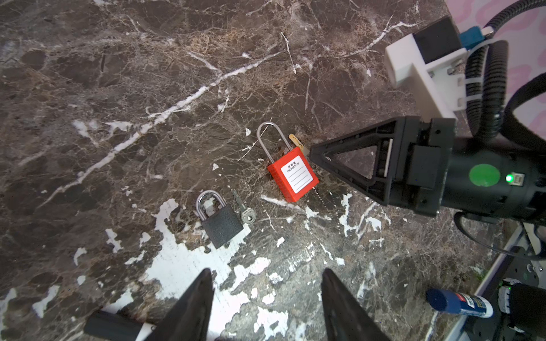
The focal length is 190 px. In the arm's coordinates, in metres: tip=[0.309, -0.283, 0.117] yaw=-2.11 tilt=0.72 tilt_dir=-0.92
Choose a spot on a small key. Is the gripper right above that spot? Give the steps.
Small key: pixel (243, 208)
Going straight down, the gripper lands at: (230, 244)
Offset right in the image ≈ 0.013 m
Offset up in the image ≈ 0.035 m
Image right, in the arm's axes = (cos(yaw), sin(yaw)) = (cos(-2.11), sin(-2.11)) = (-0.513, -0.858)
Image up, in the arm's axes = (-sin(yaw), cos(yaw)) = (0.858, -0.513)
Move = offset right * image right + offset up * image up = 0.013 * (-0.513, -0.858) + 0.035 * (0.858, -0.513) = (0.023, -0.029) m
New position = tip + move = (0.309, -0.283) + (0.023, -0.029) = (0.332, -0.312) m
Distance to move = sqrt(0.023^2 + (-0.029)^2) = 0.037 m
Lined up (within 0.02 m)? 0.037 >= 0.02, so no
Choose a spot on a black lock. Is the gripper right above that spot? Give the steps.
Black lock: pixel (219, 225)
Going straight down, the gripper lands at: (230, 244)
Offset right in the image ≈ -0.013 m
Offset up in the image ≈ 0.019 m
Image right, in the arm's axes = (cos(yaw), sin(yaw)) = (cos(-2.11), sin(-2.11)) = (-0.513, -0.858)
Image up, in the arm's axes = (-sin(yaw), cos(yaw)) = (0.858, -0.513)
Move = offset right * image right + offset up * image up = -0.013 * (-0.513, -0.858) + 0.019 * (0.858, -0.513) = (0.023, 0.001) m
New position = tip + move = (0.309, -0.283) + (0.023, 0.001) = (0.332, -0.282) m
Distance to move = sqrt(0.023^2 + 0.001^2) = 0.023 m
Lined up (within 0.02 m)? 0.023 >= 0.02, so no
